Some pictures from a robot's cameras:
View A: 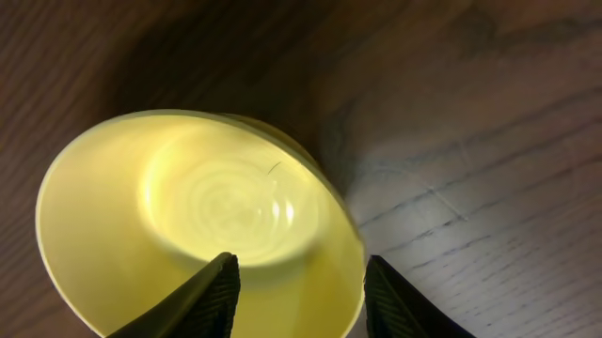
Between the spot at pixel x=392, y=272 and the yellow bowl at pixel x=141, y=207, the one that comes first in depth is the spot at pixel x=392, y=272.
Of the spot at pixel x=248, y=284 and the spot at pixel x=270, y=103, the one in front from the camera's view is the spot at pixel x=270, y=103.
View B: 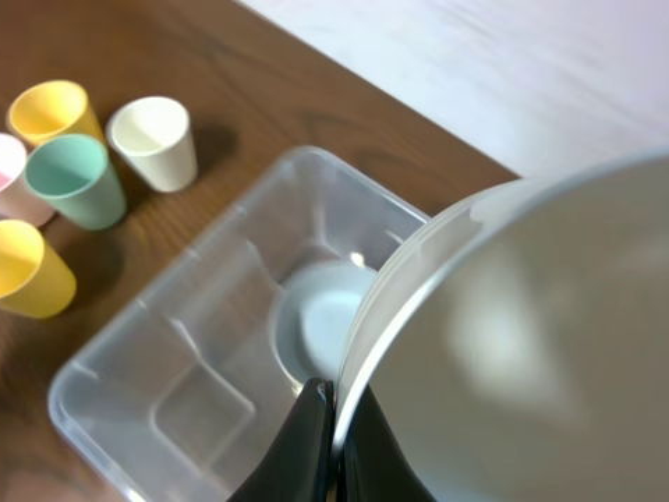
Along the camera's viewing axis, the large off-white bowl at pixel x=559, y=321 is 13.0 centimetres out.
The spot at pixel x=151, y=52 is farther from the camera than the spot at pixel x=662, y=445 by 49.4 centimetres.
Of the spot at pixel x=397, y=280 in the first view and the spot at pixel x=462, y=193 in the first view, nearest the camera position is the spot at pixel x=397, y=280 in the first view.
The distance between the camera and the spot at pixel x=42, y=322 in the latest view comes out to 45.2 centimetres.
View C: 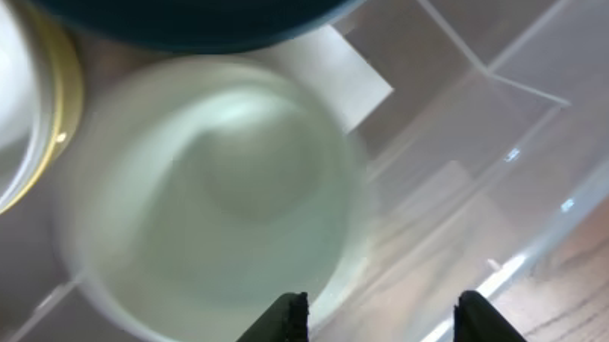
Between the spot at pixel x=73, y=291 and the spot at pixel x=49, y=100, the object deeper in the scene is the spot at pixel x=73, y=291.
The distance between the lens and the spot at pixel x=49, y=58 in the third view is 19.8 centimetres.
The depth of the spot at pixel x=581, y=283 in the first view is 14.6 centimetres.
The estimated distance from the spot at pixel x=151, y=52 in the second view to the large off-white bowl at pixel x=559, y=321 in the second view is 66.6 centimetres.
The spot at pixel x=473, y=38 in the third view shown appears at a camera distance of 24.3 centimetres.
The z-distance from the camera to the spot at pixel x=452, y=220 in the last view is 26.3 centimetres.
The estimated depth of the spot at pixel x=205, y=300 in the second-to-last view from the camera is 37.2 centimetres.
